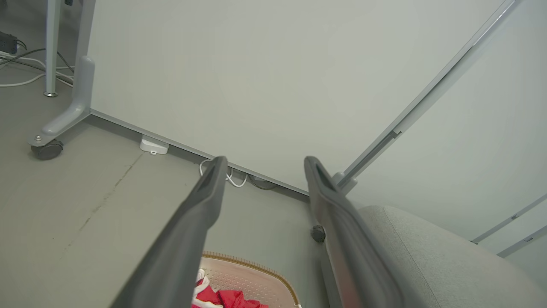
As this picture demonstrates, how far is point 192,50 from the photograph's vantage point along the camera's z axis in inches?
22.54

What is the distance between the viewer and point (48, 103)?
26.02 inches

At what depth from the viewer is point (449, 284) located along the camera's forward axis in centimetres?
41.9

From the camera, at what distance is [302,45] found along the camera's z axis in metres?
0.586

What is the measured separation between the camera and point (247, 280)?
1.537ft

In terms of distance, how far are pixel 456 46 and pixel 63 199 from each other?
3.841 feet

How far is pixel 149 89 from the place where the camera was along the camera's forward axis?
62.4 centimetres

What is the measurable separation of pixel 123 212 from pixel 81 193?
0.370 feet

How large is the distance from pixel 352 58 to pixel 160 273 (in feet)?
2.273

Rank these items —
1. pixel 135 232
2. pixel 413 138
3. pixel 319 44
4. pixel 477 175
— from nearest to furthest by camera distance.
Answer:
pixel 135 232
pixel 319 44
pixel 413 138
pixel 477 175

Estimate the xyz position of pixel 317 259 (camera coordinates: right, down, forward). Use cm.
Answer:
(16.4, 41.1, 76.5)

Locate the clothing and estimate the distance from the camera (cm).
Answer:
[226,297], 44.1 cm

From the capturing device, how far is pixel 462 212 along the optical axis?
108.4cm

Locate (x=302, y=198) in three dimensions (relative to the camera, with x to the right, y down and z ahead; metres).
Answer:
(0.140, 0.243, 1.003)

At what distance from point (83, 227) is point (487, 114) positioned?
1.315 m

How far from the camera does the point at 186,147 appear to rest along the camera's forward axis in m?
0.746

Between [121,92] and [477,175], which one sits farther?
[477,175]

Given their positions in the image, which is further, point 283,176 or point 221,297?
point 283,176
